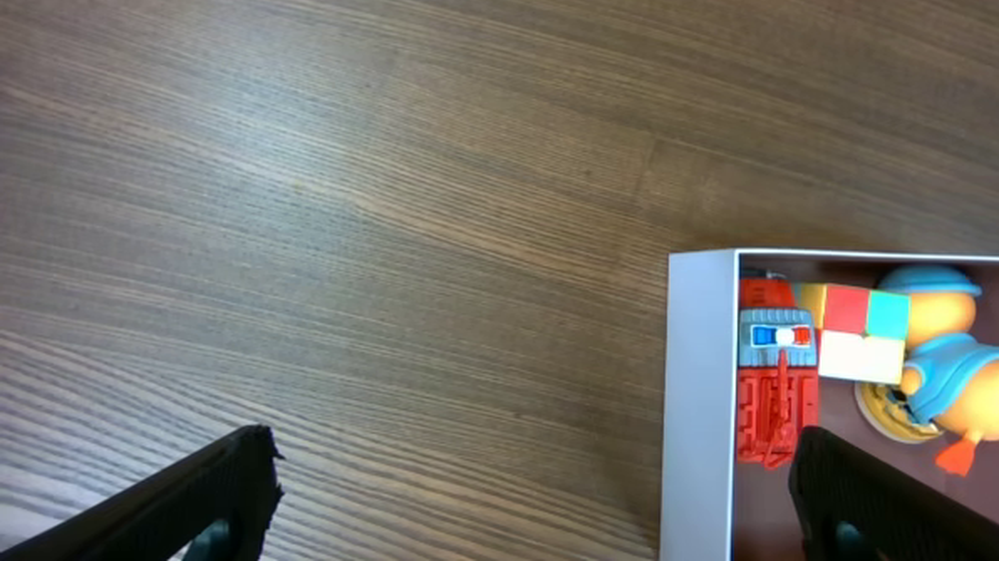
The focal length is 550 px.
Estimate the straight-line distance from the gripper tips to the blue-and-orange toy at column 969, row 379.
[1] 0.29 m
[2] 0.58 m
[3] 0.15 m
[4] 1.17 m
1

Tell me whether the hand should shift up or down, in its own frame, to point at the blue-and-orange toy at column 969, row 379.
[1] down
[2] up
1

